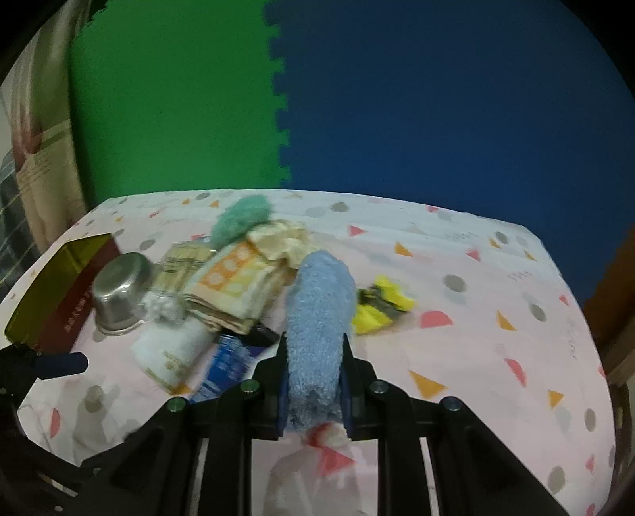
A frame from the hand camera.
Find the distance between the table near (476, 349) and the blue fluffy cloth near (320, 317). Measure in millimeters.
192 millimeters
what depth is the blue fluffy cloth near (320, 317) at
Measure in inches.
4.1 inches
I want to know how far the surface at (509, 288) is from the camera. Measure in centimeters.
25.5 centimeters
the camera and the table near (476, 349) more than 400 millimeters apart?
No
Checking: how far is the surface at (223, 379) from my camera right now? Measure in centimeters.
15.7 centimeters
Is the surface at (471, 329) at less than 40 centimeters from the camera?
Yes
